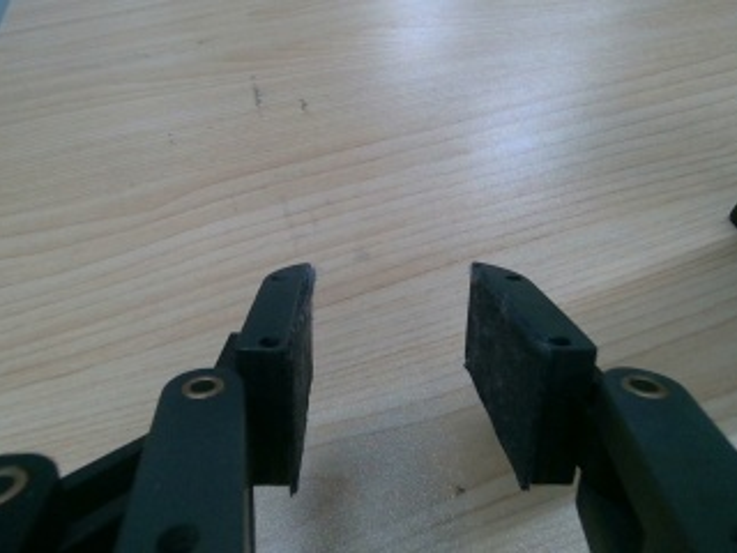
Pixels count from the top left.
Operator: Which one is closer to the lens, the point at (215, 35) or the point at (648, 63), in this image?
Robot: the point at (648, 63)
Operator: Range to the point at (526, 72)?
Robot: 9.6 in
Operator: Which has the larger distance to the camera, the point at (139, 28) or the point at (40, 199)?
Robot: the point at (139, 28)
